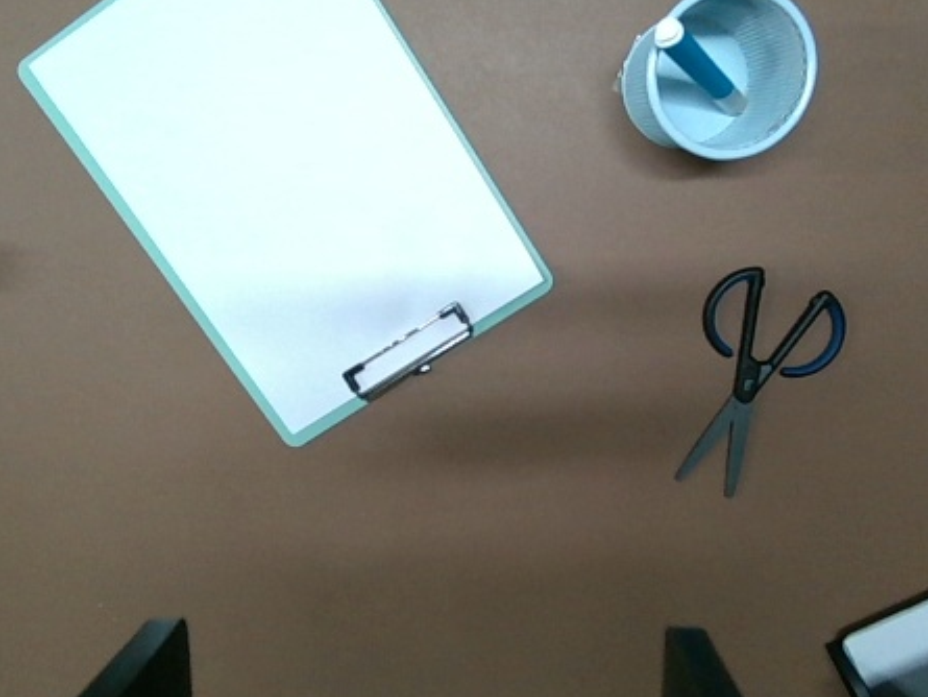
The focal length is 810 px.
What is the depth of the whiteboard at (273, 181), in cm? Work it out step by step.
Real span ≈ 21.9 cm
Edge pixels: (158, 265), (422, 73)
Apparent span = sqrt((422 - 158)^2 + (265 - 73)^2) = 326 px
Depth = focal length * real span / apparent span = 810 * 21.9 / 326 = 54.4 cm
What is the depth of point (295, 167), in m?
0.53
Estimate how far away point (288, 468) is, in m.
0.58
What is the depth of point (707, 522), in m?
0.58
